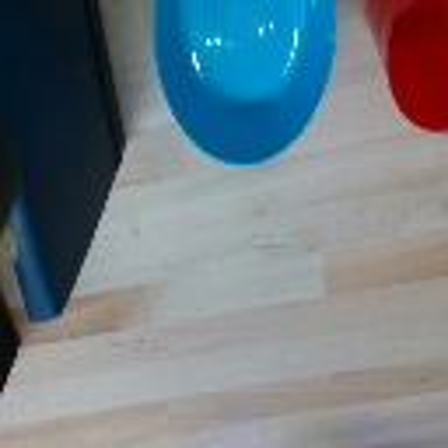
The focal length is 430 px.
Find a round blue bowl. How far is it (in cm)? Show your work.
Position in the image: (246, 71)
Opposite edges: (162, 82), (327, 82)
Apparent size = 327 - 162 = 165 px
Actual size ≈ 11.2 cm
Depth = focal length × actual size / apparent size = 430 × 11.2 / 165 = 29.2 cm
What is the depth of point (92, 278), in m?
0.387
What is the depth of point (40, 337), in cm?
41.4
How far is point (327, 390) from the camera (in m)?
0.435
